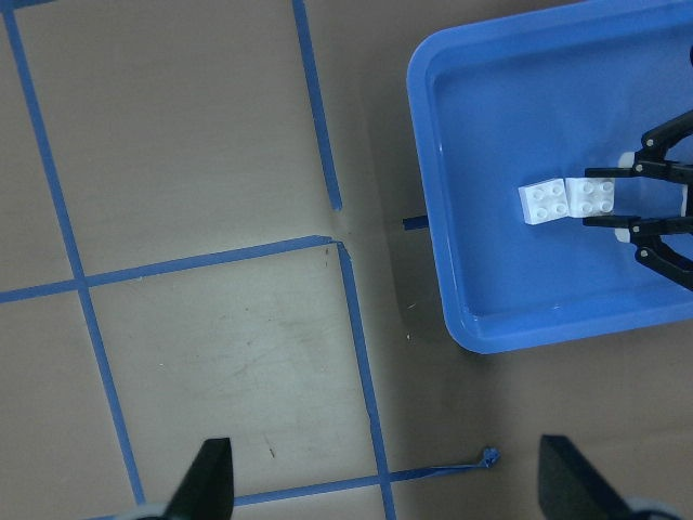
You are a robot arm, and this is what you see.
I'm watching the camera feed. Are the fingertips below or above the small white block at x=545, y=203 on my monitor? Below
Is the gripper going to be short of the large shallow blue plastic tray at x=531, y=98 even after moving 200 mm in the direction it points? Yes
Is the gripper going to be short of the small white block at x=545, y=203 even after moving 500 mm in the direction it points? No
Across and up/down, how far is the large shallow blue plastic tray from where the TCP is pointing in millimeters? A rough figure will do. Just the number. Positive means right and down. [138, -164]
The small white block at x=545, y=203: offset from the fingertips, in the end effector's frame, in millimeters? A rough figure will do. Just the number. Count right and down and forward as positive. [148, -77, 268]
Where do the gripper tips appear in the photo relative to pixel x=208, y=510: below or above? Above
